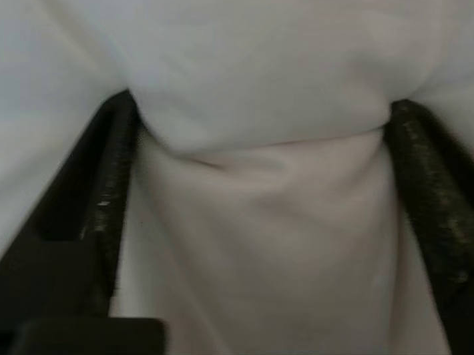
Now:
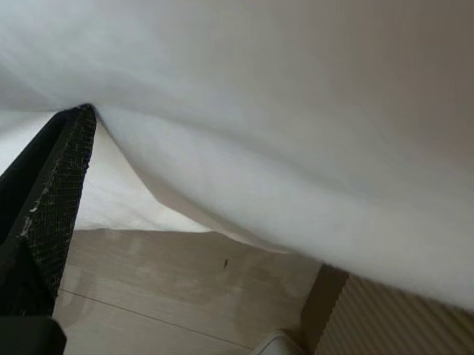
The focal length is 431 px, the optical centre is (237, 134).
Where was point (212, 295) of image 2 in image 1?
out of view
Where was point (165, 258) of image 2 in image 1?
out of view
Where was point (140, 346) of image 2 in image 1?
out of view
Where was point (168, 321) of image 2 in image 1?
out of view
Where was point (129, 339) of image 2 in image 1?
out of view
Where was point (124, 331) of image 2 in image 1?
out of view
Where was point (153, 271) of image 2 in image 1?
out of view
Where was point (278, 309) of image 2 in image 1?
out of view
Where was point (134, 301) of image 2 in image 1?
out of view
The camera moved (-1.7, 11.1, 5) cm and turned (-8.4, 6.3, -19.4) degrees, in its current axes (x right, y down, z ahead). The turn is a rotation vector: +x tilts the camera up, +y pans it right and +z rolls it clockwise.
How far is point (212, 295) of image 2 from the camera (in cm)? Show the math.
Same point in image 1: out of view, so can't triangulate
Depth ≈ 69.0 cm
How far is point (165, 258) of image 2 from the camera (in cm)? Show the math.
Same point in image 1: out of view, so can't triangulate
Depth ≈ 67.1 cm
